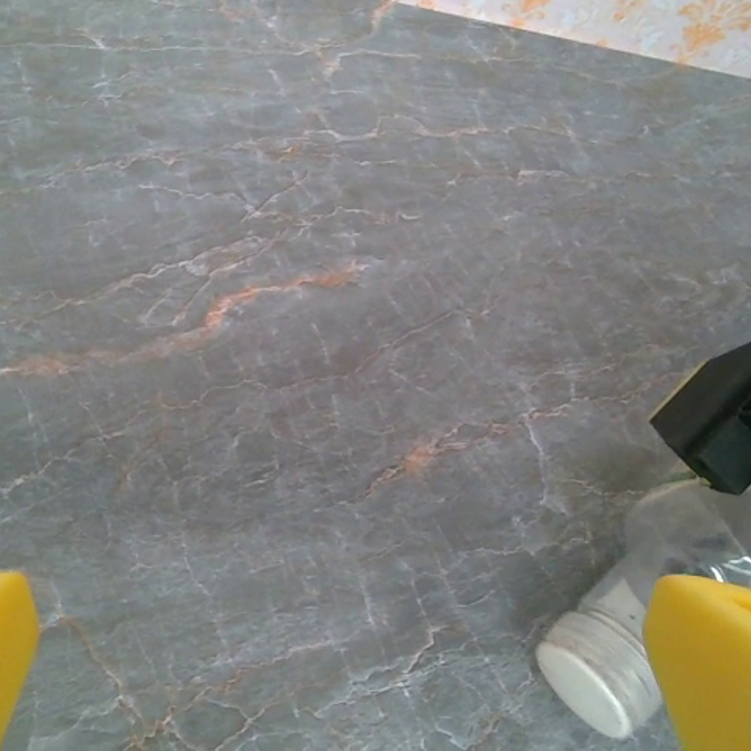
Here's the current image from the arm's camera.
(1) gripper to the white cap at (592, 661) move?? left right up down fwd back
Solution: Right by 3.5in; down by 4.3in; forward by 3.1in
